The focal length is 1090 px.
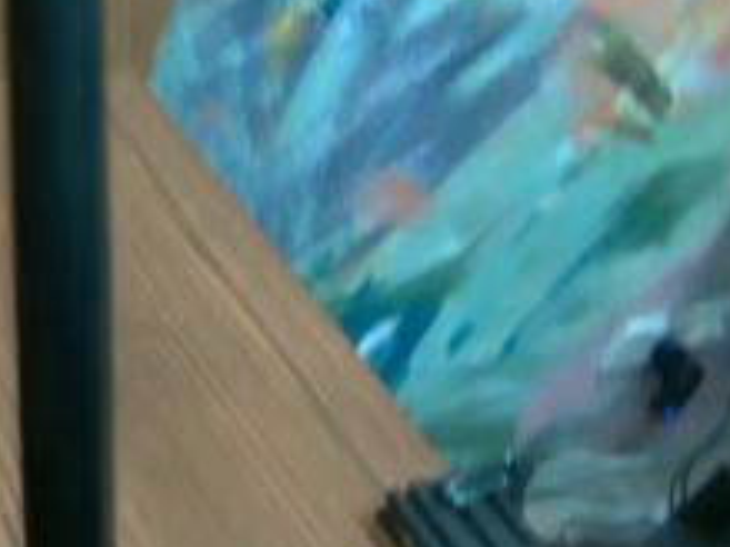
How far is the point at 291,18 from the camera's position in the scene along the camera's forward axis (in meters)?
0.89

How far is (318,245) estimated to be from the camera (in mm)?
1119

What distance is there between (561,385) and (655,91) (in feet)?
1.72

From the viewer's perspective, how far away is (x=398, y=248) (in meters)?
1.20

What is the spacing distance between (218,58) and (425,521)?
47.1 cm

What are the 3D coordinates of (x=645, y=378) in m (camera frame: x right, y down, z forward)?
(0.409, 0.152, 1.786)

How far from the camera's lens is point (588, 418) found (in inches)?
69.96

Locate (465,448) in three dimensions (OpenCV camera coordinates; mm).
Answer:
(131, 243, 1631)

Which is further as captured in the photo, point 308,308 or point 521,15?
point 521,15

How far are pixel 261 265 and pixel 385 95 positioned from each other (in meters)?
0.39

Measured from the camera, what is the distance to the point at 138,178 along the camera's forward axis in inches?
27.53

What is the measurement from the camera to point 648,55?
3.968 feet

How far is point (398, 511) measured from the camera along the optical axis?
53.9cm

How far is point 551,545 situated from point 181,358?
20.2 centimetres

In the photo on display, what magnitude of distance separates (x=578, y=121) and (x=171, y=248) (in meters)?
0.68

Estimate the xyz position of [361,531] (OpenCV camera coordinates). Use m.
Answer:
(-0.004, 0.122, 0.544)

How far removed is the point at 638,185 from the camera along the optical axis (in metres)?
1.38

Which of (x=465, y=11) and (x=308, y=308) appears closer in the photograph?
(x=308, y=308)

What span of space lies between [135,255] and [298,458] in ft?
0.54

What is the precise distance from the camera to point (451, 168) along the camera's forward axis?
3.791 ft
